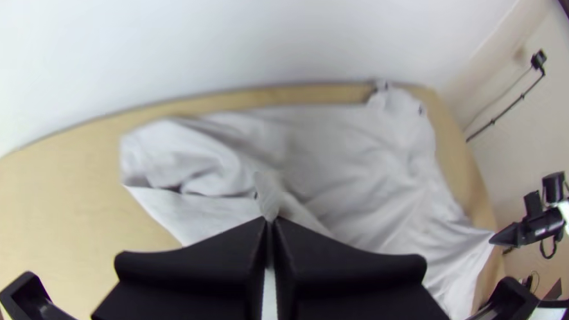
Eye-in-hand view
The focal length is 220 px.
What's the z-distance of the spot at 173,160 from the camera (inches)? Digits only. 10.3
Need the farther of the spot at 87,221 and the spot at 383,56 from the camera. spot at 383,56
Looking at this photo, is the spot at 390,1 farther from the camera than the spot at 366,72? Answer yes or no. No.
I need the actual distance from the spot at 124,233 to the spot at 87,221, not the on-screen one. (in inches) Digits only. 2.4
Find the depth of the spot at 124,233. (in inches) Digits only. 8.0
